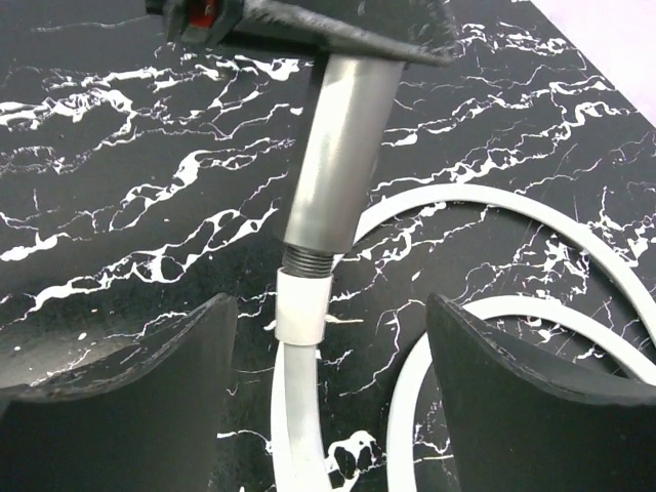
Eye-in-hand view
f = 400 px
From the lens, the hose at (295, 420) is about 158 millimetres away.
The camera is separated from the spot at pixel (316, 433) by 160 millimetres.
In camera coordinates, the spot at pixel (424, 391) has a depth of 255 millimetres.
The segment joining the spot at pixel (290, 152) and the hose at (295, 420) has a length of 216 millimetres.
The camera sees the spot at pixel (383, 281) at a depth of 285 millimetres.
